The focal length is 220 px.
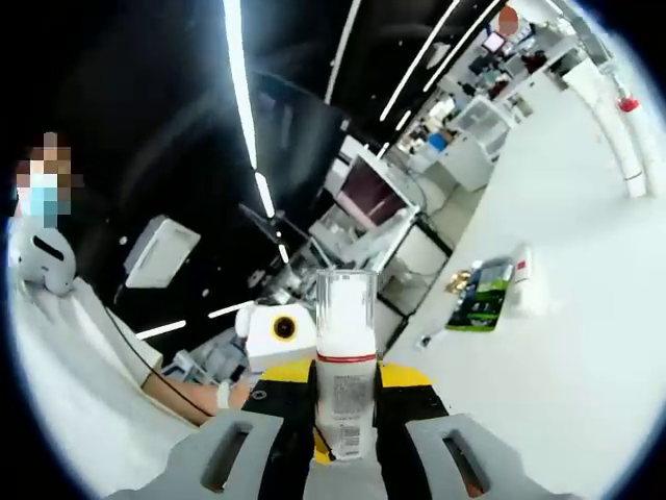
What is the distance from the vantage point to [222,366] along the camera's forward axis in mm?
3824

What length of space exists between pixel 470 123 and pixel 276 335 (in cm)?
202.5

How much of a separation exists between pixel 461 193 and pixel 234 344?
17.316 ft

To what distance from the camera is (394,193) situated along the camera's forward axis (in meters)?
0.612

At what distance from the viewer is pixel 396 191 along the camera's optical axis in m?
0.600

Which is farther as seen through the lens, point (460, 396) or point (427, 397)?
point (460, 396)

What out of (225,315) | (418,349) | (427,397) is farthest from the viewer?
(225,315)

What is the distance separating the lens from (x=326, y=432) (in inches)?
3.42

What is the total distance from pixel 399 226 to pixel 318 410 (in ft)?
1.959

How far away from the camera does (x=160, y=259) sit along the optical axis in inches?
73.31

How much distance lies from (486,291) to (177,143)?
96.57 inches

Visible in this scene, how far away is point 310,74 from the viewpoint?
208.6 cm

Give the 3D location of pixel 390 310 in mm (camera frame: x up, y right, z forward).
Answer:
(-417, 365, 1782)

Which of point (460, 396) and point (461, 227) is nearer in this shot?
point (460, 396)

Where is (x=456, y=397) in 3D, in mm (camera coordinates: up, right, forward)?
(-176, 141, 220)

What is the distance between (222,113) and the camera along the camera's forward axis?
5.259 ft

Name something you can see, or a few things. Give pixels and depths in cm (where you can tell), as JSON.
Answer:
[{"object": "tubes", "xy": [630, 147]}, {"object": "green box", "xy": [484, 298], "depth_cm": 31.0}]

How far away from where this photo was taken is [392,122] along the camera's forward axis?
4481 millimetres
